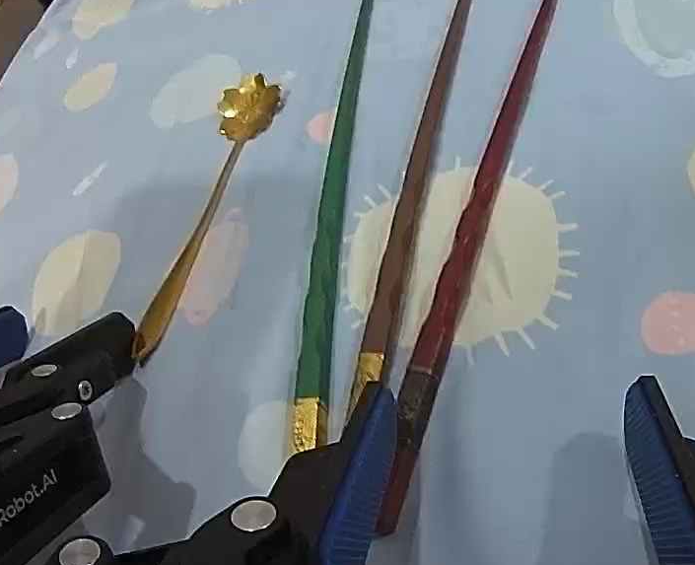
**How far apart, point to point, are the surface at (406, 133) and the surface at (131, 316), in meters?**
Roughly 0.111 meters in a straight line.

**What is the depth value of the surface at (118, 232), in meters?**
Estimated at 0.226 meters.

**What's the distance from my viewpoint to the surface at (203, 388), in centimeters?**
Somewhere near 17.2 centimeters.

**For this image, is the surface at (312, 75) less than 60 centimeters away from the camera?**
Yes

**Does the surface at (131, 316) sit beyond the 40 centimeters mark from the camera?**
No

